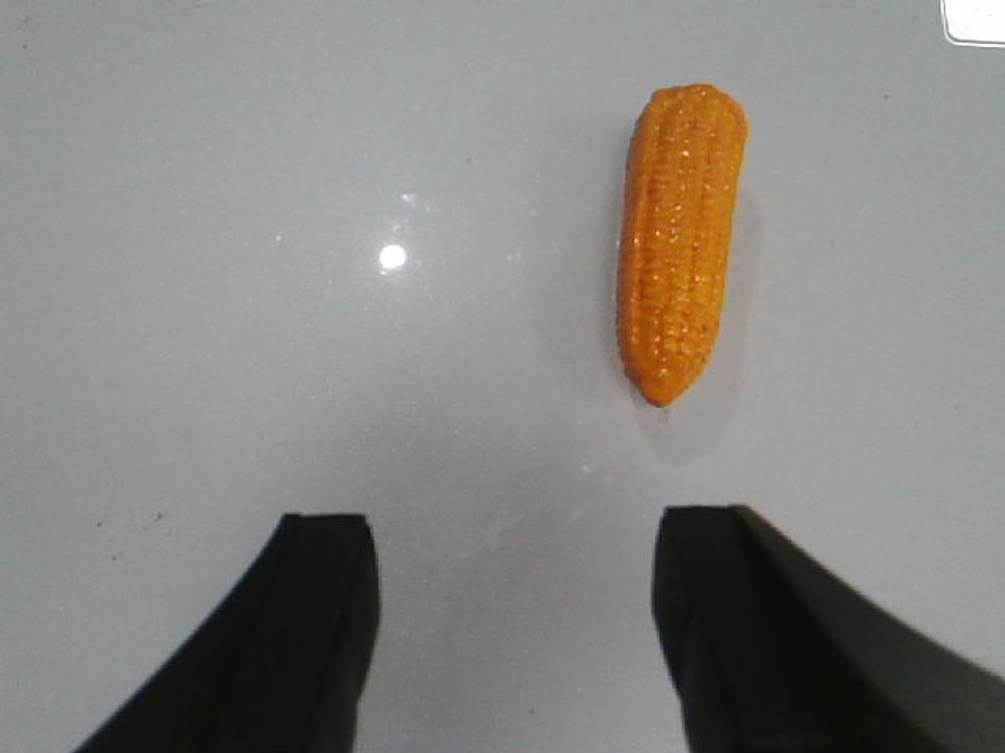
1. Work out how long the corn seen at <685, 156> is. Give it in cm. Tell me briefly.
Measured along its longest side, the corn seen at <685, 156> is about 12.9 centimeters.
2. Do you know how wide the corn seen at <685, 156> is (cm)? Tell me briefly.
From the image, the width of the corn seen at <685, 156> is estimated at 4.0 centimeters.
